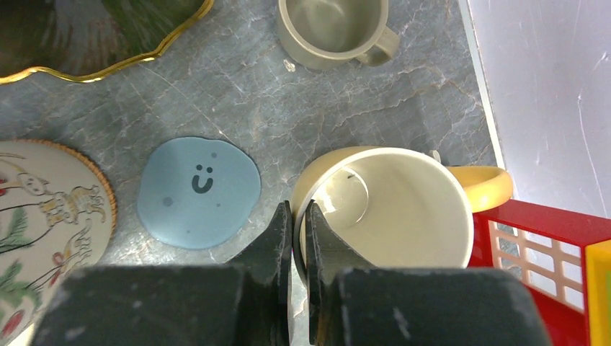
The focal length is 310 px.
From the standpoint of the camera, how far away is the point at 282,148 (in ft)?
0.78

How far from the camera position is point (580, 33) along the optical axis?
0.22 meters

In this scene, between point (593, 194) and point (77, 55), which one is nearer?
point (77, 55)

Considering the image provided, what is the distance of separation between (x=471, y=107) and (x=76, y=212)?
29.3cm

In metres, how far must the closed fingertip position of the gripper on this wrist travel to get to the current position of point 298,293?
0.06

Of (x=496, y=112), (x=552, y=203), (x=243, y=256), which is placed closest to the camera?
(x=243, y=256)

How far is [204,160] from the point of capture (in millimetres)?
228

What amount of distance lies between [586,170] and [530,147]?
0.163 ft

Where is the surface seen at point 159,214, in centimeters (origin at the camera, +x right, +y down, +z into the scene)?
(-10.5, 2.9, 22.6)

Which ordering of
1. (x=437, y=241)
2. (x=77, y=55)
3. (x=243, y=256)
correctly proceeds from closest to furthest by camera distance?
(x=243, y=256) → (x=437, y=241) → (x=77, y=55)

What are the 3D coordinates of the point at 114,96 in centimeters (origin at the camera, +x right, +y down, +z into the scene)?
(-13.1, -5.3, 21.4)

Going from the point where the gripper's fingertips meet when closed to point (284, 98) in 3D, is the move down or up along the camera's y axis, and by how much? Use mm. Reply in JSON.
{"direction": "up", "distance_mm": 74}

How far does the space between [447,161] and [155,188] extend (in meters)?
0.23

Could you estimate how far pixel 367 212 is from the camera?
209 mm

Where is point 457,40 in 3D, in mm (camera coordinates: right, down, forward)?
(127, -110, 254)

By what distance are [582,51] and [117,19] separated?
0.32m

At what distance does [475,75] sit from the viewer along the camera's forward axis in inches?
10.23

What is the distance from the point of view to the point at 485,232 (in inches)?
8.12

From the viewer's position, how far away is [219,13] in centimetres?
22.0

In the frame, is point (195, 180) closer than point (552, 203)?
Yes

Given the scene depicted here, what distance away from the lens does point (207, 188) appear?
0.754 feet

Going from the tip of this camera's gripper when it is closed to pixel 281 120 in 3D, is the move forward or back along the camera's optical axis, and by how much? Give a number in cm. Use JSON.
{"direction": "forward", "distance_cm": 8.6}

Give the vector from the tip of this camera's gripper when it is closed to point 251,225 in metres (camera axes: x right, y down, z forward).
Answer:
(-0.038, 0.022, 0.089)

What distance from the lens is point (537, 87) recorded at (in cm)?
26.4

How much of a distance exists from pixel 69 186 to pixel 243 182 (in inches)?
4.14

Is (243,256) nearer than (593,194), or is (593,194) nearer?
(243,256)

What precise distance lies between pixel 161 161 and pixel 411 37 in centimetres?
21.5
